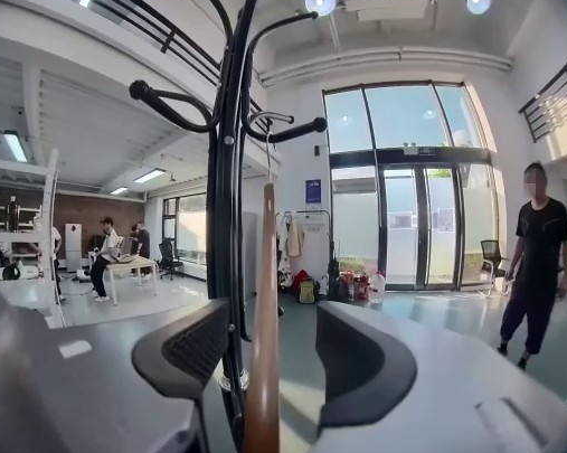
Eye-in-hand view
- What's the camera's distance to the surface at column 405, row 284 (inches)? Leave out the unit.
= 105.9
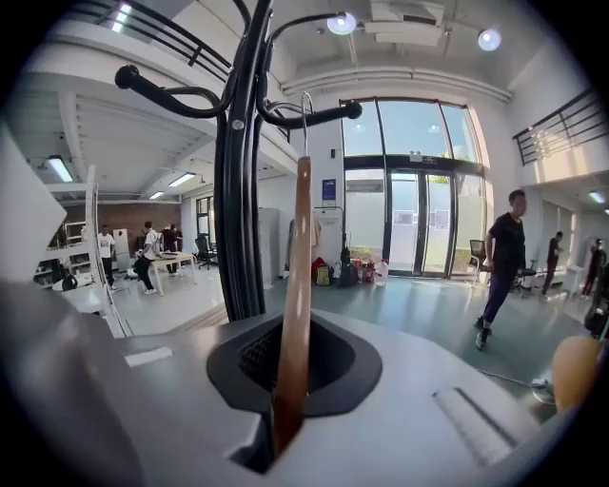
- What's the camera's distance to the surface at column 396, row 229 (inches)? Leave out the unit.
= 108.9
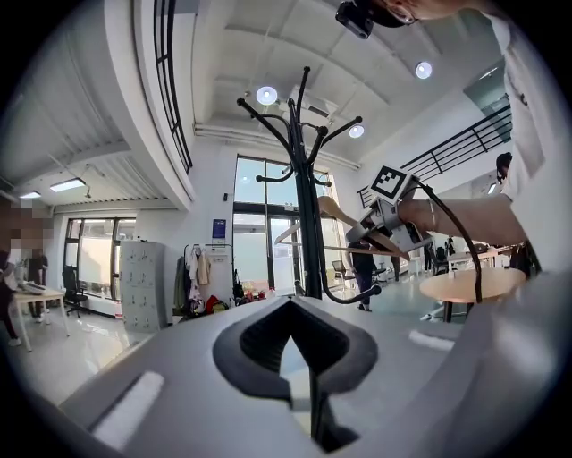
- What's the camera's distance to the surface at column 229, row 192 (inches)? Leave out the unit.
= 126.4
